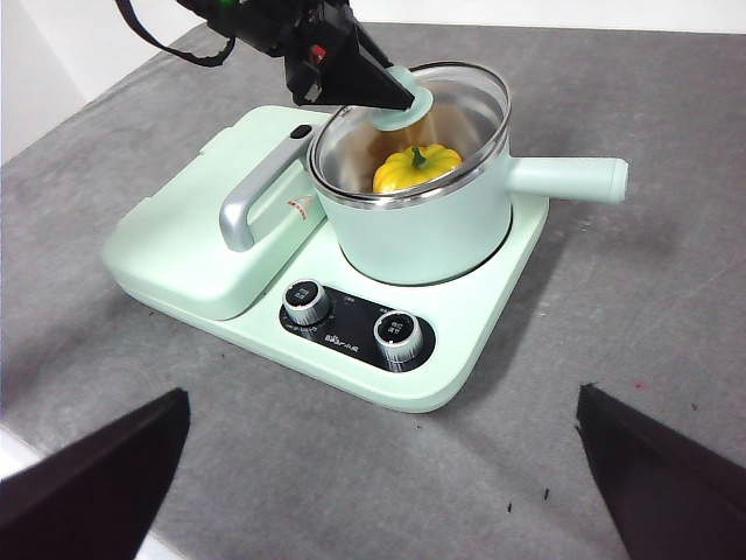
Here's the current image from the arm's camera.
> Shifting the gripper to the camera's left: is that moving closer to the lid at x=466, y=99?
No
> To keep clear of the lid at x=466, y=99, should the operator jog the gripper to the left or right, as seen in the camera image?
Left
